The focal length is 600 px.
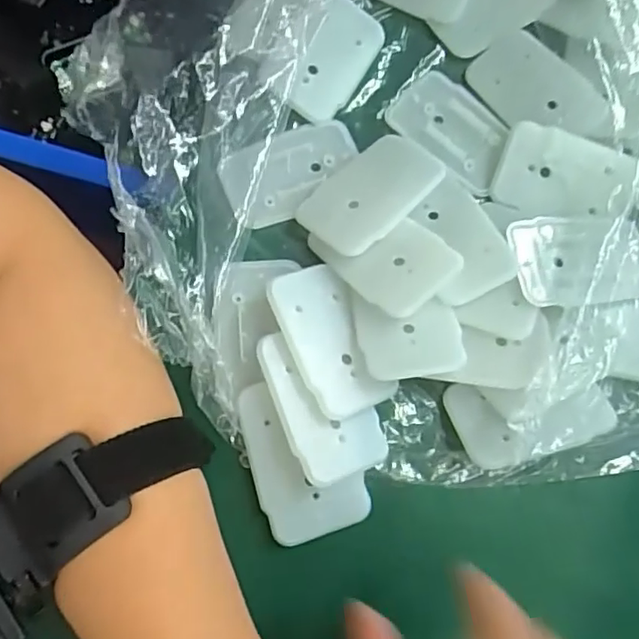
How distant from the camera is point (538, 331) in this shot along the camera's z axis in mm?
268

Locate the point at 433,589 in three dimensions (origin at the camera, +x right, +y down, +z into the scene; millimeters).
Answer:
(47, 110, 245)

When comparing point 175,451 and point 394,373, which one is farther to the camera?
point 394,373

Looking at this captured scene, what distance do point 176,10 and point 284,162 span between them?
0.268 ft

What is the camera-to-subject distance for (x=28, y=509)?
195 mm

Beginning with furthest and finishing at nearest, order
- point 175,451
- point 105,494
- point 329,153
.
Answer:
point 329,153 → point 175,451 → point 105,494

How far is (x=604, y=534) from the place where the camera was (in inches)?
10.46

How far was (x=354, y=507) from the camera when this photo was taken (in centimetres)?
25.3

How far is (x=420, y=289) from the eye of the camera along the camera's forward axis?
0.260 metres

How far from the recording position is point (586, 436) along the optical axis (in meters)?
0.255

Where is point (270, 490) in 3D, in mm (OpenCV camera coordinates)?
(-21, 73, 254)

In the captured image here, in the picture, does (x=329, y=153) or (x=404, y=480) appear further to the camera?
(x=329, y=153)

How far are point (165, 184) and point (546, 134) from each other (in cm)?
18.0

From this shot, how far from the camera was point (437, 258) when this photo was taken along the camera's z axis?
0.867 feet

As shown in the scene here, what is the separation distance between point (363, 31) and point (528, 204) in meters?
0.123

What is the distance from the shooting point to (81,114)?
0.250 metres

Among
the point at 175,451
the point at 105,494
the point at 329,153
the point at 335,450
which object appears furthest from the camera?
the point at 329,153

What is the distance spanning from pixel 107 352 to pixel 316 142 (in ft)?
0.488

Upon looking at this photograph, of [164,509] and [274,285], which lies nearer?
[164,509]

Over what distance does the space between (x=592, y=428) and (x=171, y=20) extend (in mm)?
257

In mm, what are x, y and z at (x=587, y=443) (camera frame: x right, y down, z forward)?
(116, 54, 260)

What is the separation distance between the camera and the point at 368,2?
0.315m

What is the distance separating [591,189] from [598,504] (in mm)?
147
